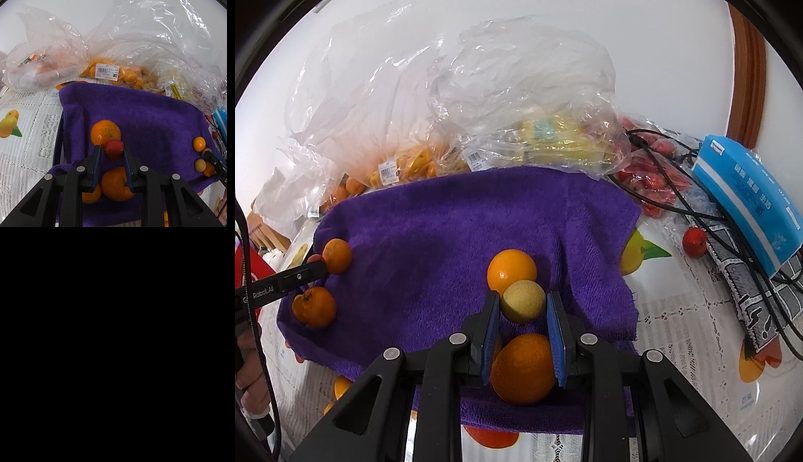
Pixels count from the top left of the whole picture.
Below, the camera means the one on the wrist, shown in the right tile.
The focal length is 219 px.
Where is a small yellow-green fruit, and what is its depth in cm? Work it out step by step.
Pixel: (522, 305)
Endpoints: (503, 315), (542, 289)
Size in the image = √((542 - 503)² + (315 - 289)²) = 47 px
Real size ≈ 2.5 cm
Depth = focal length · real size / size in the image = 219 · 2.5 / 47 = 11.6 cm
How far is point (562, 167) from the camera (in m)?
0.185
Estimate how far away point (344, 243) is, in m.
0.189
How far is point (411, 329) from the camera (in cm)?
14.4
